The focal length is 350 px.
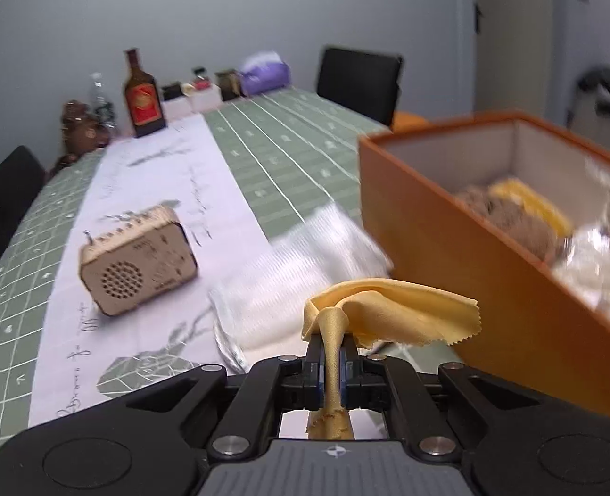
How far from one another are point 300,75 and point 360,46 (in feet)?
0.846

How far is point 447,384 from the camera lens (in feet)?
0.284

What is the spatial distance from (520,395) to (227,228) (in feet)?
1.272

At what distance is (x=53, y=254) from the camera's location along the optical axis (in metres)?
0.452

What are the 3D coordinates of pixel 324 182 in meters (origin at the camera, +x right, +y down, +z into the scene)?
(0.026, -0.090, 0.482)

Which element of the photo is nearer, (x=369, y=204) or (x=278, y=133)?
(x=369, y=204)

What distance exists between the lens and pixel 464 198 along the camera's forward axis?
302 millimetres

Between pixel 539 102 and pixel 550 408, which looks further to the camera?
pixel 539 102

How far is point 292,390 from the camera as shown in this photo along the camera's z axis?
0.324ft

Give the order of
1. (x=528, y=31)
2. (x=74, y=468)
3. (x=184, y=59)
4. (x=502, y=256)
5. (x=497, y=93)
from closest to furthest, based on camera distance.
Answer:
(x=74, y=468)
(x=502, y=256)
(x=184, y=59)
(x=528, y=31)
(x=497, y=93)

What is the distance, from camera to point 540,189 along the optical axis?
0.340m

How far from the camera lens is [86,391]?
0.832ft

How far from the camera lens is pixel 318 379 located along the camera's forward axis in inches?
4.04

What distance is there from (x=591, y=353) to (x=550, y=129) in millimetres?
283

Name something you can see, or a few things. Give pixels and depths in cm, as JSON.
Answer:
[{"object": "yellow cloth", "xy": [380, 310], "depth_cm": 15.6}]

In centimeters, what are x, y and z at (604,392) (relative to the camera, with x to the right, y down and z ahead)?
(14.0, 6.8, 11.0)

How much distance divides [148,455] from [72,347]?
33.3 cm

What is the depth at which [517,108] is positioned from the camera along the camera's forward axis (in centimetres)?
214.2
